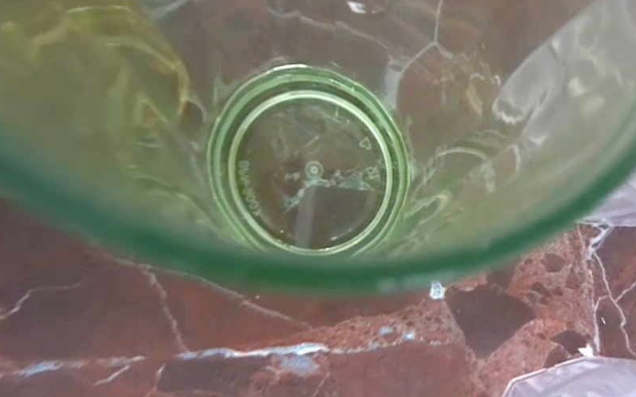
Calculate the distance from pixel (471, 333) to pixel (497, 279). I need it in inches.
Approx. 0.8 inches.
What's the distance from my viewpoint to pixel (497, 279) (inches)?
Approx. 7.2 inches.
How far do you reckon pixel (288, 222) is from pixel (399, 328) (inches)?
Approx. 1.9 inches.
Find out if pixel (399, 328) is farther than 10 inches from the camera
No.
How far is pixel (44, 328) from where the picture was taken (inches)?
Approx. 7.2 inches.
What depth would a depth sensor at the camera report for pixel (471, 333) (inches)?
Approx. 7.0 inches.
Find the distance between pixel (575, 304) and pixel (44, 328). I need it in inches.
Approx. 6.6 inches.
